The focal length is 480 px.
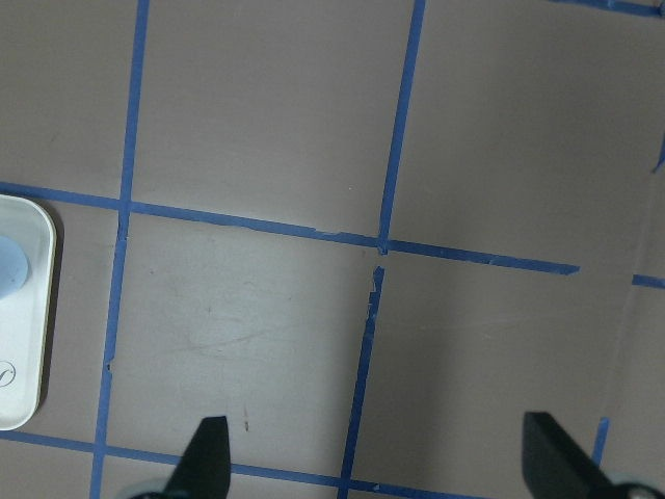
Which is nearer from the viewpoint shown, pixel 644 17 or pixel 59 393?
pixel 644 17

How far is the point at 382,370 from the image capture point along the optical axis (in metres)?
0.46

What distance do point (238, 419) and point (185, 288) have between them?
137 mm

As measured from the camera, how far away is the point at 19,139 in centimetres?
43.8

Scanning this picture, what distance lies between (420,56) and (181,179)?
243 millimetres

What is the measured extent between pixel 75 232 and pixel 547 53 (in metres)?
0.46

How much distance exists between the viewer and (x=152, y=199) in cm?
44.4

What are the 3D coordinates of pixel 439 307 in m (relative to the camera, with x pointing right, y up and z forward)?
(0.098, -0.053, 0.456)

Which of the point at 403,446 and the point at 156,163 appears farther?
the point at 403,446

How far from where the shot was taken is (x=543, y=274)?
452mm

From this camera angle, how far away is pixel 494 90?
0.43m

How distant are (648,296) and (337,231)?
0.990ft

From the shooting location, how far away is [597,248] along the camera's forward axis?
1.476ft

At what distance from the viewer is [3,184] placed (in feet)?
1.45

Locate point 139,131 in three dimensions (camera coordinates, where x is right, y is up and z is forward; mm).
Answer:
(-177, 109, 437)

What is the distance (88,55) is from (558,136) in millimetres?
429

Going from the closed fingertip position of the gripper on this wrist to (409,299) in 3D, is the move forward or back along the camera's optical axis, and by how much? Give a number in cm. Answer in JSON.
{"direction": "forward", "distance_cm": 29.5}

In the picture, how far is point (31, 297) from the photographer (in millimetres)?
451

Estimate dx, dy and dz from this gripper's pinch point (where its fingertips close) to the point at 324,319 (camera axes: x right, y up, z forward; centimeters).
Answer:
(-2.3, -0.7, 29.6)

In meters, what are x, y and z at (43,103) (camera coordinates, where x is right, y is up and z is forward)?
(-0.264, 0.134, 0.434)

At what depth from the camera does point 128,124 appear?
0.44 metres

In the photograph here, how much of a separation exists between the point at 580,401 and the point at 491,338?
0.356 ft

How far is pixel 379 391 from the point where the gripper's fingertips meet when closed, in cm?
31.6

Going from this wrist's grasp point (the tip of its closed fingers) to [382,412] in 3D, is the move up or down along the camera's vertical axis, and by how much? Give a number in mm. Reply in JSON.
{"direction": "down", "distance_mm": 98}
